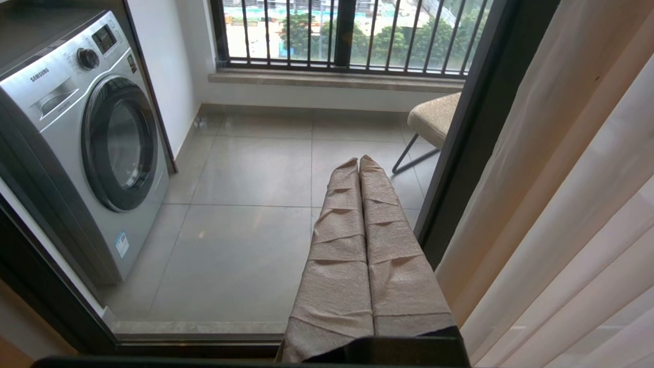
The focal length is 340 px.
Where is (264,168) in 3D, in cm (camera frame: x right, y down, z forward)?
(-31.9, -7.8, 172.0)

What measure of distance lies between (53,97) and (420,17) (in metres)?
1.689

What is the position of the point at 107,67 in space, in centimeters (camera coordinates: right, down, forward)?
(-68.2, -36.2, 105.1)

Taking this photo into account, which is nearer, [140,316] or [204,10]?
[140,316]

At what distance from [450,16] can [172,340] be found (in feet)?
6.469

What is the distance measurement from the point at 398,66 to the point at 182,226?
4.793ft

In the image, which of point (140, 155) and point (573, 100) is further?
point (140, 155)

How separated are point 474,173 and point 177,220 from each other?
1.281 meters

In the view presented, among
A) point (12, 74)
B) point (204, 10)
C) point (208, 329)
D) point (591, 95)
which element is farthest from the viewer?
point (204, 10)

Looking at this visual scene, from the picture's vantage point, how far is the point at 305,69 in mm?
2005

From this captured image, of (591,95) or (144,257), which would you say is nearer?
(591,95)

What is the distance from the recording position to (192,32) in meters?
1.758

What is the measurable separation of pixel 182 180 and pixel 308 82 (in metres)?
0.876

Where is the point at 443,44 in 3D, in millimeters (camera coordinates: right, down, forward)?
(656, -793, 1928)

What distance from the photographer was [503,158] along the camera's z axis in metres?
0.368

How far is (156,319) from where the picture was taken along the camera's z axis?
3.838 ft

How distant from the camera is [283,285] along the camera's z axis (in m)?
1.281

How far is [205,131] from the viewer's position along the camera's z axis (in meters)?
1.902

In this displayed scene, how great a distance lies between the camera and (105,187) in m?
1.030

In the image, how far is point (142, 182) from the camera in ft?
4.136

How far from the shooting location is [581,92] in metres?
0.284

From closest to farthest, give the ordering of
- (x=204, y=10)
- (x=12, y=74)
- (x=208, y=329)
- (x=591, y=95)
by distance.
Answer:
(x=591, y=95)
(x=12, y=74)
(x=208, y=329)
(x=204, y=10)

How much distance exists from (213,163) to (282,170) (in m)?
0.353
